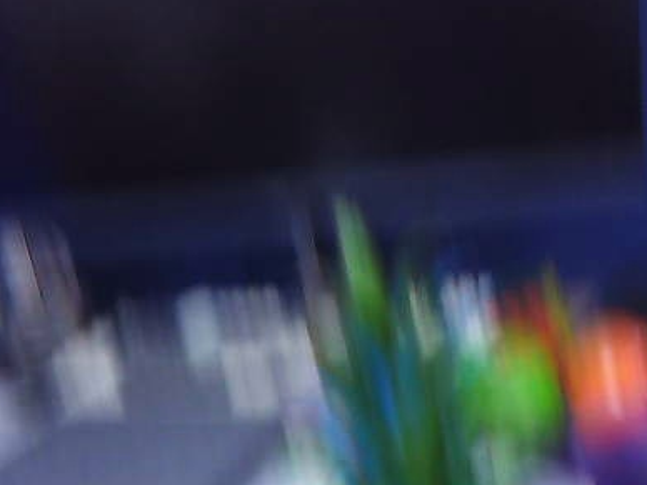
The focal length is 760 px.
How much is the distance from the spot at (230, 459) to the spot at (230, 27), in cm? Somewhere around 34.9 cm.
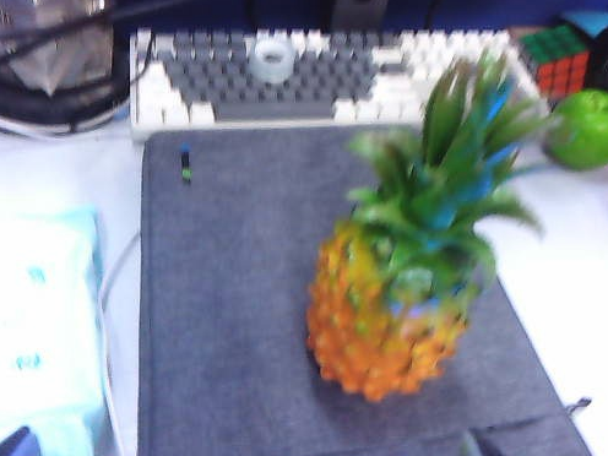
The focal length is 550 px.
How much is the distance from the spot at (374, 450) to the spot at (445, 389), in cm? Somewhere around 6.7 cm.
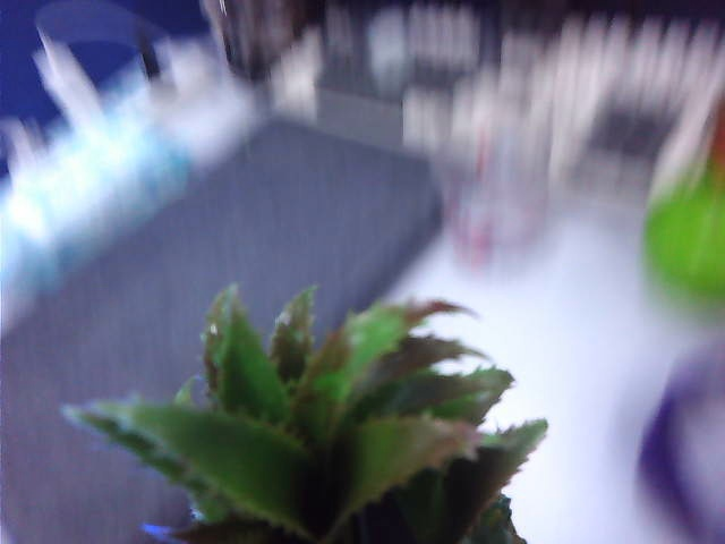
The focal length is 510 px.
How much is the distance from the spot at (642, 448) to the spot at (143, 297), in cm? Somewhere around 39.6 cm.
